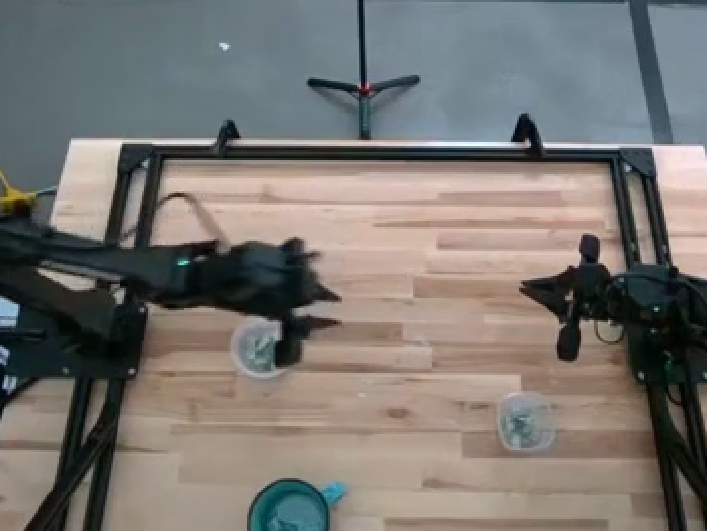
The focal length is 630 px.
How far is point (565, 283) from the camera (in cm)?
93.5
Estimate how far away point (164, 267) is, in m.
0.767
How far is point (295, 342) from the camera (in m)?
0.844
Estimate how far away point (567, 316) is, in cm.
91.5
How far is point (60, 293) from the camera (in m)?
0.852
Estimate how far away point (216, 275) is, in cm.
77.7
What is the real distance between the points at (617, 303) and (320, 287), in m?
0.422
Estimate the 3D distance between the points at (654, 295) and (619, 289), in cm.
9.1
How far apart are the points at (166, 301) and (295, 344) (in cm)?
17.7
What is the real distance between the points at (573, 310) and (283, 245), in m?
0.430
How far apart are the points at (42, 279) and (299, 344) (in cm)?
34.6
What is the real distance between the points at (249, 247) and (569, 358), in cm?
48.3
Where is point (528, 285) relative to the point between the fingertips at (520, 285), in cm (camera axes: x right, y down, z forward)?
1.2, 0.0, -0.3
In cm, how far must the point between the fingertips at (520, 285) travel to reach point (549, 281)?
4.6
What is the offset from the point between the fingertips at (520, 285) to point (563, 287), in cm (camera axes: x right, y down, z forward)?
6.1, 0.2, -2.1
